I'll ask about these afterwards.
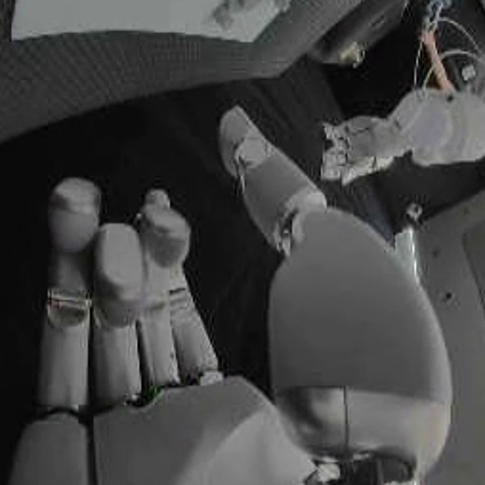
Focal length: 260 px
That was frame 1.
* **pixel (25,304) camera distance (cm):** 35.4
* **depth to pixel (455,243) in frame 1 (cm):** 226.1
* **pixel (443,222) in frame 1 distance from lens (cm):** 259.4
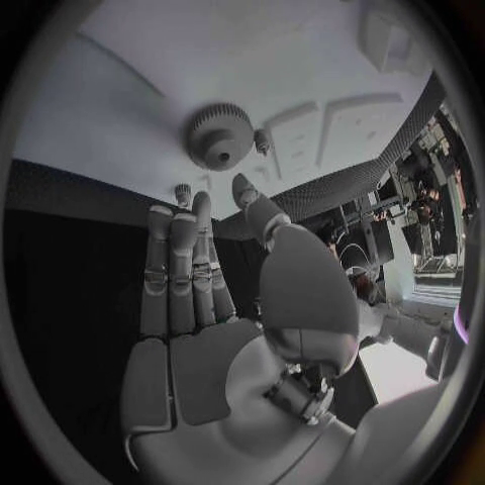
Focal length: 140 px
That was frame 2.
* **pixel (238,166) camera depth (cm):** 15.9
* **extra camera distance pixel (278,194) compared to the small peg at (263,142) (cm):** 16.9
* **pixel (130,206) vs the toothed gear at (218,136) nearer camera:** toothed gear at (218,136)
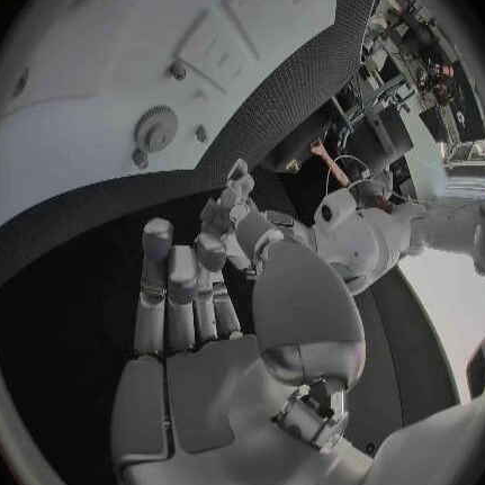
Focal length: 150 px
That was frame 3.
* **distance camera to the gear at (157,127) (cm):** 15.2
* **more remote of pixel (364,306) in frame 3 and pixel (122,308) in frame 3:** pixel (364,306) in frame 3
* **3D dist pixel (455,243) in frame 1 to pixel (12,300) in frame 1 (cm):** 331.8
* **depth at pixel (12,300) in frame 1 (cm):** 33.6
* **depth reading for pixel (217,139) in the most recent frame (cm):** 30.8
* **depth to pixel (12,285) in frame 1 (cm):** 34.1
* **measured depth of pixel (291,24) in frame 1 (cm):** 45.4
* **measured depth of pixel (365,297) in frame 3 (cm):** 175.7
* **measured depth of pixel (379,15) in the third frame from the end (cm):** 106.4
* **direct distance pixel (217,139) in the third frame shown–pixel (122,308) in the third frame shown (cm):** 50.8
